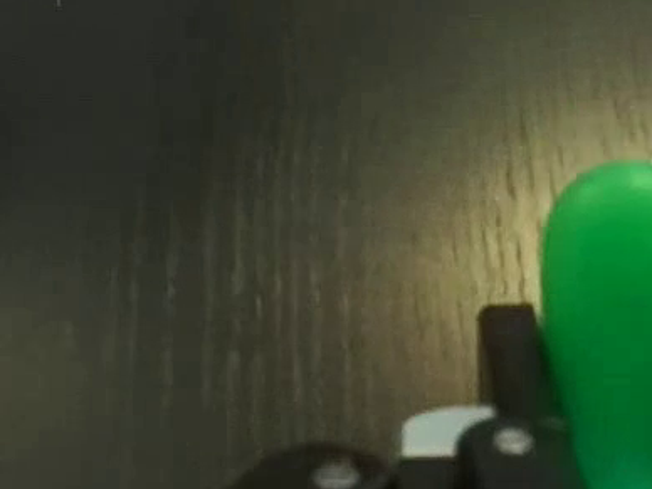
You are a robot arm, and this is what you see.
### which of the surface at (93, 96) and the green spoon at (630, 259) does the camera see from farther away
(a) the surface at (93, 96)
(b) the green spoon at (630, 259)
(a) the surface at (93, 96)

### Distance of the surface at (68, 47) from the lens?
(a) 149 cm
(b) 29 cm
(c) 86 cm
(d) 50 cm
(b) 29 cm

### Guess how far the surface at (226, 262) is from the lens.
(a) 12 cm
(b) 17 cm
(c) 26 cm
(c) 26 cm

### How far back from the lens is the surface at (503, 273)?
(a) 26 cm
(b) 44 cm
(a) 26 cm

### Which is at a greater distance from the camera, the surface at (600, 289) or the surface at (115, 9)?
(a) the surface at (115, 9)
(b) the surface at (600, 289)
(a) the surface at (115, 9)

### What's the depth to the surface at (51, 237)?
(a) 14 cm
(b) 27 cm
(b) 27 cm

### Tell me how far it is between the surface at (226, 262) and the green spoon at (630, 259).
(a) 13 cm
(b) 7 cm
(a) 13 cm

